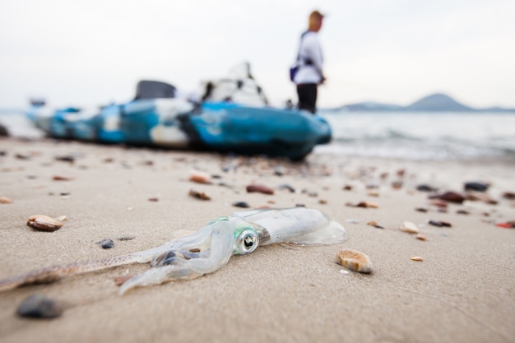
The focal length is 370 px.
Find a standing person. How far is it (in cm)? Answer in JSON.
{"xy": [309, 64], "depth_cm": 389.2}
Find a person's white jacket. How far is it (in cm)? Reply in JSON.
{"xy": [313, 58], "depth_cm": 385.6}
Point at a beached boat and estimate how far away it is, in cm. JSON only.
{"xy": [188, 125], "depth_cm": 380.9}
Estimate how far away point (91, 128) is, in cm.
443.0
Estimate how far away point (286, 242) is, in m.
1.475
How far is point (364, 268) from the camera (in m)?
1.324
